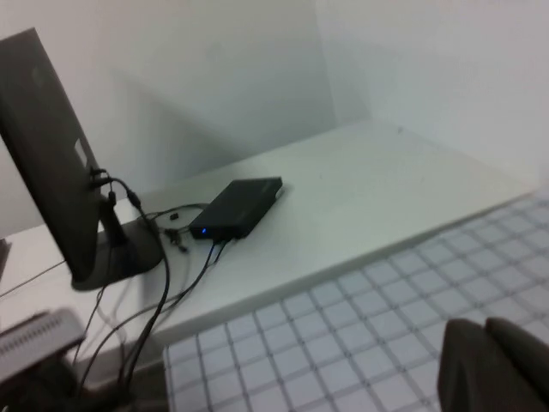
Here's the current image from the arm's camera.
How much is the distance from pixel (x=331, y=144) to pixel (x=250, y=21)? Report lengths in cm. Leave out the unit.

38.6

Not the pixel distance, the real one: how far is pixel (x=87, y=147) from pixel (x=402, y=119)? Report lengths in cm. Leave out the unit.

65.6

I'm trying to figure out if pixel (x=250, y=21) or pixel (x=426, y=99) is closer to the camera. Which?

pixel (x=426, y=99)

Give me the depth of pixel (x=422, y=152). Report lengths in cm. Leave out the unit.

101.1

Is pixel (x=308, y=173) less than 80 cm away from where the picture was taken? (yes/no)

No.

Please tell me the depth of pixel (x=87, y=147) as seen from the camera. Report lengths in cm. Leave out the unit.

98.9

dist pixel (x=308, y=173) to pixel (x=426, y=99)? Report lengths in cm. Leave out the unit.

27.1

